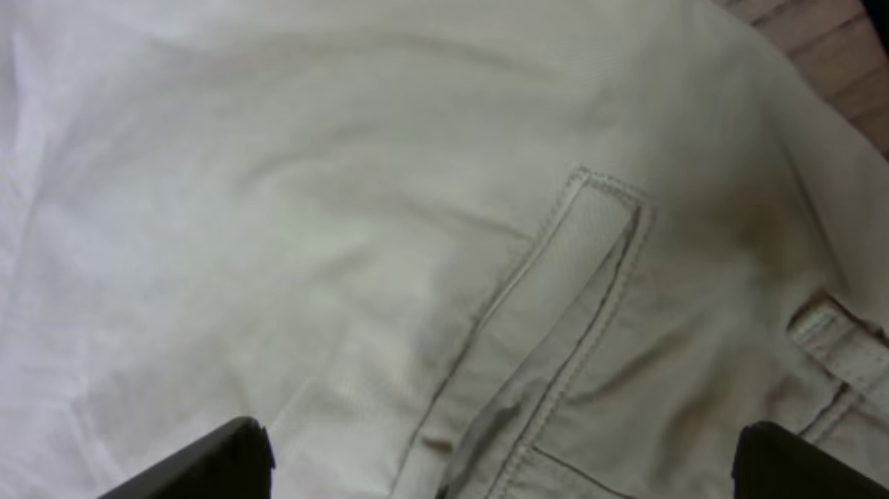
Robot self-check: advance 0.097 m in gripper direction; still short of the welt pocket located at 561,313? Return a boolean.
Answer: false
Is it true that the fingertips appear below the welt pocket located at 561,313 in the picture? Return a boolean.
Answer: true
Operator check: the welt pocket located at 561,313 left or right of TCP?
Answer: right
